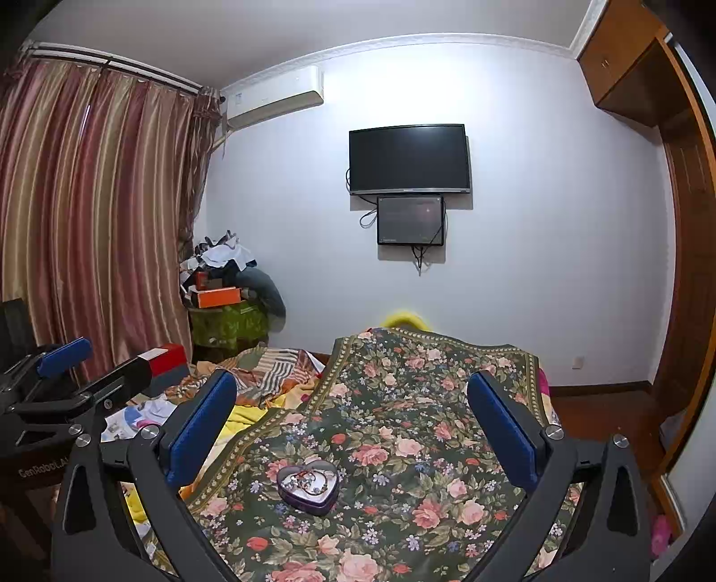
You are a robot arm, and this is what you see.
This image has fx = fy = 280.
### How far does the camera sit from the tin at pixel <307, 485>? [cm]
36

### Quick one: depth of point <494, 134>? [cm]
132

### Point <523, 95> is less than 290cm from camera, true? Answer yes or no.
Yes

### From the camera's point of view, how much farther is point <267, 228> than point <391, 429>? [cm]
144

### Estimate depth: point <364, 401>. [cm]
76

